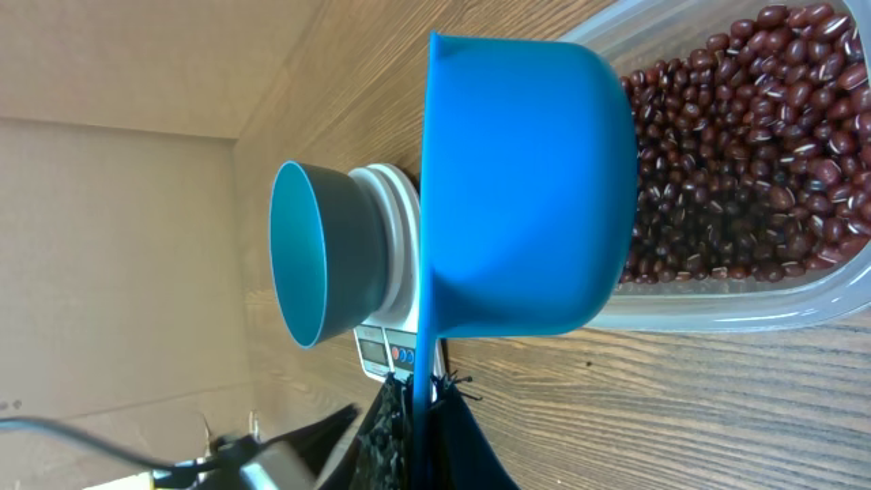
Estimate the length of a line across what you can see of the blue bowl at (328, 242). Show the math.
Physical span ≈ 13.7 cm
Edges: (323, 168), (332, 336)
Span in the image = √((332 - 323)² + (336 - 168)²) = 168 px
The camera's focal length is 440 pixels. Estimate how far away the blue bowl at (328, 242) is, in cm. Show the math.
Depth = focal length × physical span / span in the image = 440 × 13.7 / 168 = 35.9 cm
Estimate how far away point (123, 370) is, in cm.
97.0
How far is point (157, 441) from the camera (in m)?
1.00
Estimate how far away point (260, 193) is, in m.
0.91
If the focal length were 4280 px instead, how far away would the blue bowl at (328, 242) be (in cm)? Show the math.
Depth = focal length × physical span / span in the image = 4280 × 13.7 / 168 = 349.0 cm
